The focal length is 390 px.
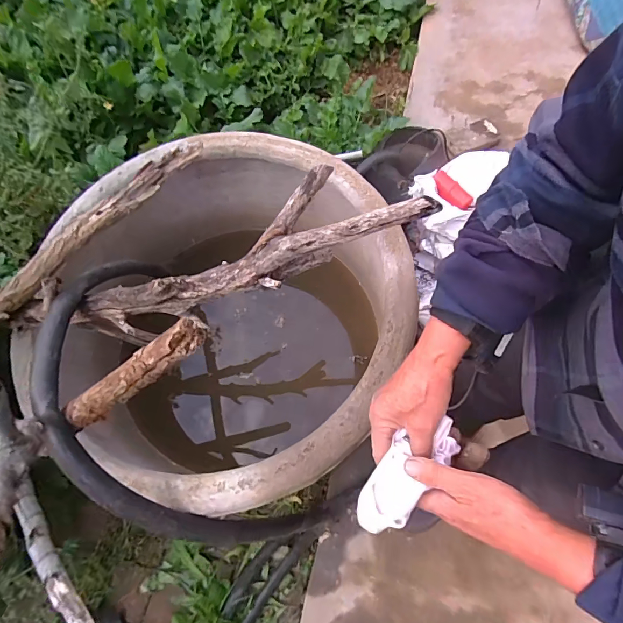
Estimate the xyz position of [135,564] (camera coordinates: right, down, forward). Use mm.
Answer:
(-554, 796, 1240)

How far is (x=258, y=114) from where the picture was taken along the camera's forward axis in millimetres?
1302

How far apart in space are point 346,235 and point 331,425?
12.67 inches

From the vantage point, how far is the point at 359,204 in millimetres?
838

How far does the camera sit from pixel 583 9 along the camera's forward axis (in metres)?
1.767

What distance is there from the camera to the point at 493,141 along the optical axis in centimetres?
160.0

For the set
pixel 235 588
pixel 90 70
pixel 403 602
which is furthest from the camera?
pixel 90 70

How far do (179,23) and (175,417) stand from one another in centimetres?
160.9

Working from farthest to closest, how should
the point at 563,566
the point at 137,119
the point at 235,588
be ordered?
1. the point at 137,119
2. the point at 235,588
3. the point at 563,566

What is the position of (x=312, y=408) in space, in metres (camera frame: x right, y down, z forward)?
(0.006, 0.403, 1.635)

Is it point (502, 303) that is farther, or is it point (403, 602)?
point (403, 602)

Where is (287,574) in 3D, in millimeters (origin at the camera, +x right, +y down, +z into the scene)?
(-75, 808, 1210)

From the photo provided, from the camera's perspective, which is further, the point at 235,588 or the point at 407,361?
the point at 235,588

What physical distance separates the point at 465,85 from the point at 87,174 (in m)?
1.587

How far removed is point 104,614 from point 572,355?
144.7 cm

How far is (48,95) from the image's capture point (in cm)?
146.8

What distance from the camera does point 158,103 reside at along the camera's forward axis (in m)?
1.517

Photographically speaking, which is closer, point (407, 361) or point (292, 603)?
point (407, 361)

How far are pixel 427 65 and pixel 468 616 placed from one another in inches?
82.25

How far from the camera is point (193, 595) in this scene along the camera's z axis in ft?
3.958

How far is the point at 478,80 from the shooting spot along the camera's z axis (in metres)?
1.743

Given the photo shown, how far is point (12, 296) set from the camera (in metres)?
0.682

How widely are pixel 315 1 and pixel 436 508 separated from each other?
2064 millimetres
